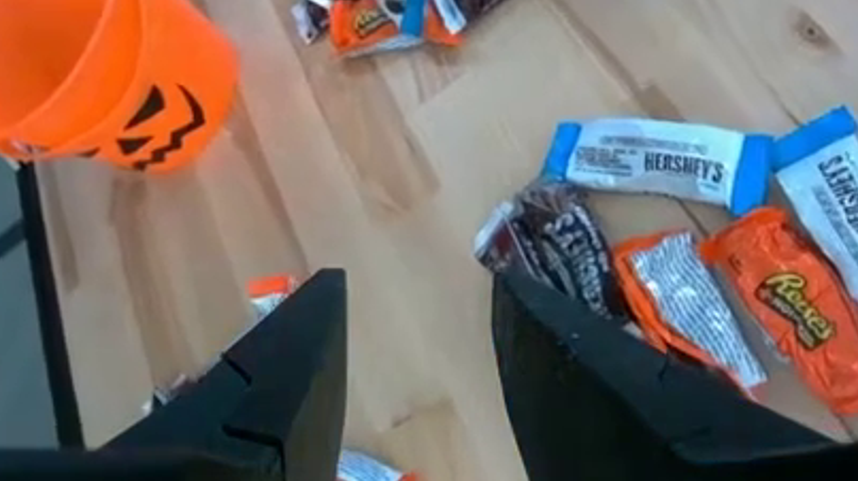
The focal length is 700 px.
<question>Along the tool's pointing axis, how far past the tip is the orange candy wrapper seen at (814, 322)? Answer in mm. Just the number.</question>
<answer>121</answer>
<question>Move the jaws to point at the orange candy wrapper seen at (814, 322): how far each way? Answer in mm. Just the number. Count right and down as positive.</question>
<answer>(+148, +76)</answer>
